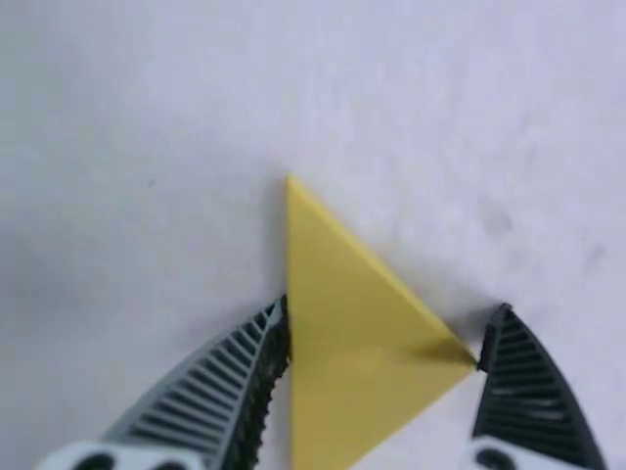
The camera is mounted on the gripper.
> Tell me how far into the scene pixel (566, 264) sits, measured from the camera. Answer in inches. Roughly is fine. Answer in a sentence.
In camera coordinates, pixel (566, 264) has a depth of 4 inches.
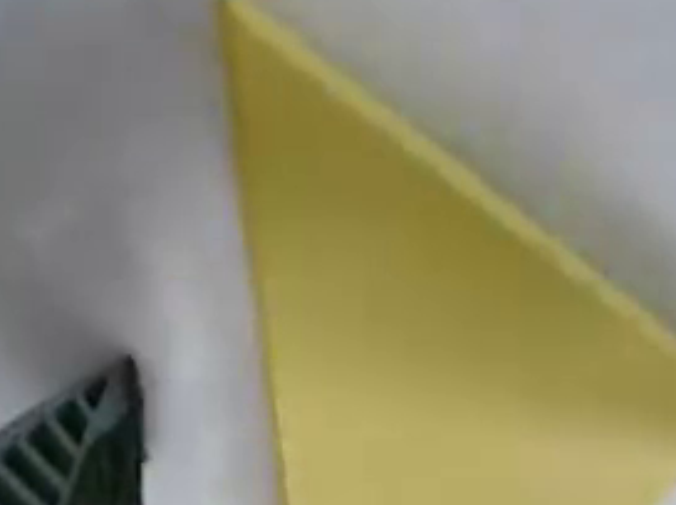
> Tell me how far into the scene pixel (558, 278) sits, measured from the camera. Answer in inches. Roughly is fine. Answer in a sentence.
In camera coordinates, pixel (558, 278) has a depth of 5 inches.
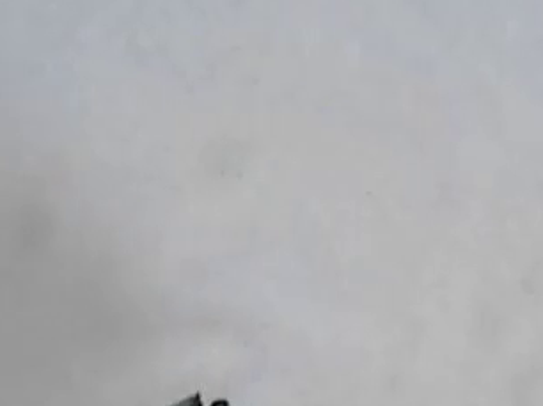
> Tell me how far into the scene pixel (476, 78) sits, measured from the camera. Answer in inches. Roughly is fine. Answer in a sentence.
In camera coordinates, pixel (476, 78) has a depth of 6 inches.
